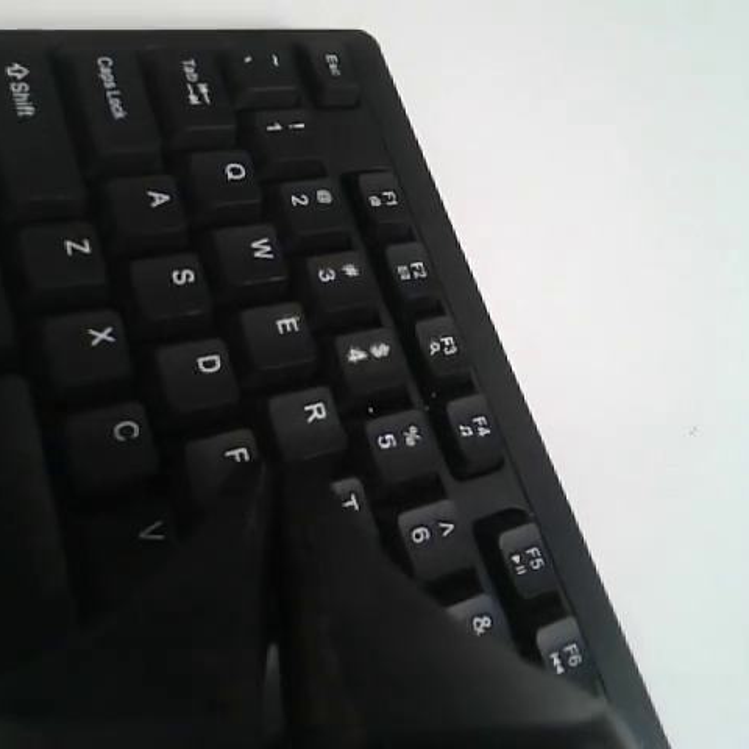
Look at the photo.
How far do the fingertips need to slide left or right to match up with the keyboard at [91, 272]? 1.4 in to the left
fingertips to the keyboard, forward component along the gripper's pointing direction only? 1.7 in
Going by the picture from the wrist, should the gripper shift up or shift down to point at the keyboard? Up
